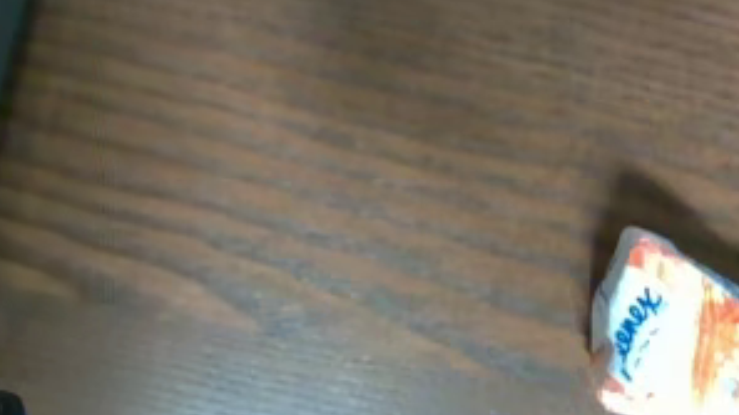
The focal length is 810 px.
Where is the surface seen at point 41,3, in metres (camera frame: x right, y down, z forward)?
(-0.108, -0.068, 0.269)

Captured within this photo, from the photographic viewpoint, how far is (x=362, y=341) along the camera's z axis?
0.857 ft

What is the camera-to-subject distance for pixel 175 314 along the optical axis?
0.866 feet

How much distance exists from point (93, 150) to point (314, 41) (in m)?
0.08

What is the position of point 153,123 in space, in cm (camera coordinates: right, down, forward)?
(-7.0, -2.8, 26.6)

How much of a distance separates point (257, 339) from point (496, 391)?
0.08m

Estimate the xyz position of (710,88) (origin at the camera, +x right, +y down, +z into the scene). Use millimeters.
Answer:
(113, -39, 259)

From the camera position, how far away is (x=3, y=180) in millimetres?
268

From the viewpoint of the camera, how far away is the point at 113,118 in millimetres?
267

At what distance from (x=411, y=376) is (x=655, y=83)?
0.12 meters

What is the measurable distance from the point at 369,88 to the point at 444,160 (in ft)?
0.11

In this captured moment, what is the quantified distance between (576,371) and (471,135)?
82mm

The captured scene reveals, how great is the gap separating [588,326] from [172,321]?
0.434ft

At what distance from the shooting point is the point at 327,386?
261mm

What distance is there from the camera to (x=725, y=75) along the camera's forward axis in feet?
0.85

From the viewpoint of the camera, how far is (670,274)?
8.68 inches

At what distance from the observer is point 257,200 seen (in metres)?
0.26

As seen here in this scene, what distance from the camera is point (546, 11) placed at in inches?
10.31
